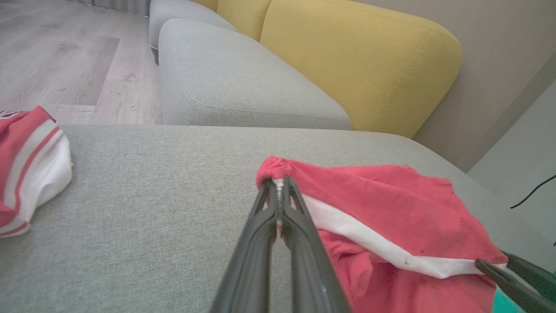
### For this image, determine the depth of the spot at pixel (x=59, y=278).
The spot at pixel (x=59, y=278) sits about 13.0 cm away.

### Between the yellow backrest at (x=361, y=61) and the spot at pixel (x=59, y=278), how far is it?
My estimate is 88.0 cm.

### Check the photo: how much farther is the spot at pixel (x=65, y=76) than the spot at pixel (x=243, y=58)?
The spot at pixel (x=65, y=76) is 24.6 cm farther back.

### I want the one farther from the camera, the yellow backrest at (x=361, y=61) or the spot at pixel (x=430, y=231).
Looks like the yellow backrest at (x=361, y=61).

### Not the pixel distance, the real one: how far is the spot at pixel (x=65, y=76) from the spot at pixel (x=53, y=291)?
Roughly 138.2 cm in a straight line.

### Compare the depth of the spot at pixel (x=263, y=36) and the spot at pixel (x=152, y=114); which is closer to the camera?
The nearer one is the spot at pixel (x=152, y=114).

